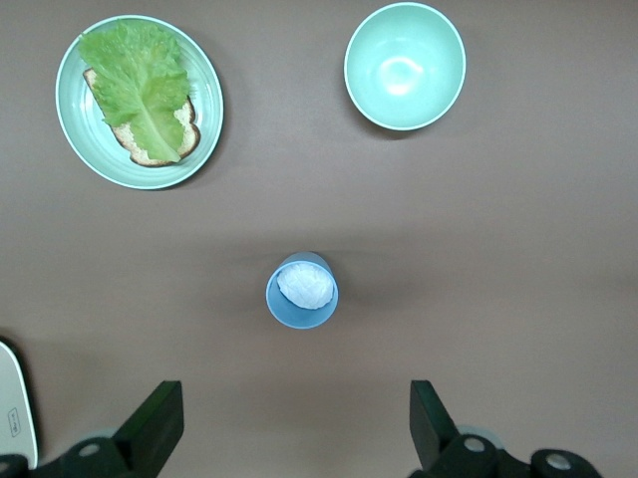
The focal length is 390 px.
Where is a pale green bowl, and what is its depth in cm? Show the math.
Location: (404, 65)
Opposite edges: (344, 66), (465, 66)
Span in the image = 465 - 344 = 121 px
Real span ≈ 13.4 cm
Distance = focal length · real span / span in the image = 390 · 13.4 / 121 = 43.2 cm
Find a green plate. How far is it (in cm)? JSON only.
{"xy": [90, 134], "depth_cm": 47.8}
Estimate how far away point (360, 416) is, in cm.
56.7
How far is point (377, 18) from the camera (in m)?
0.425
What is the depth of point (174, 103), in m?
0.462
